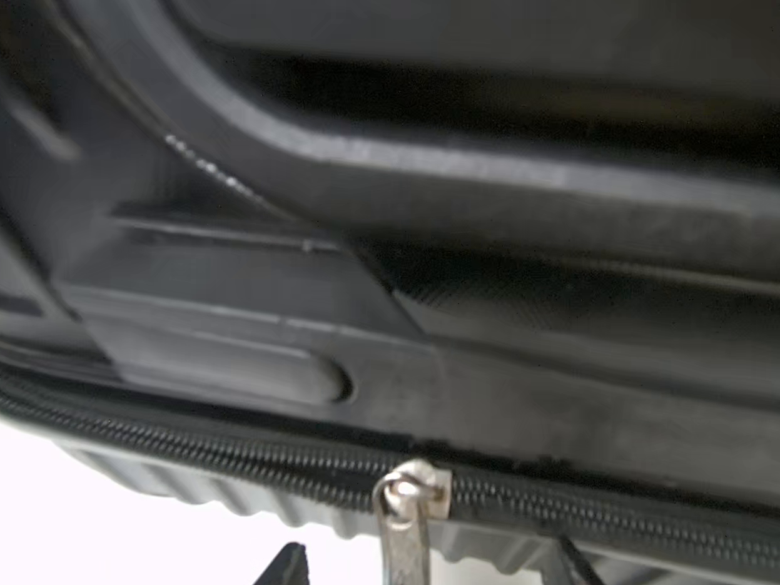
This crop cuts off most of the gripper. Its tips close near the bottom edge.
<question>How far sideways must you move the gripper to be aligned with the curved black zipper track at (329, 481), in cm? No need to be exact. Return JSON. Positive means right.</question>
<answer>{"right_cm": -2}</answer>
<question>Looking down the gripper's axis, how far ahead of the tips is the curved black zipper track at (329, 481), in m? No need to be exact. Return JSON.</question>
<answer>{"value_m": 0.01}</answer>
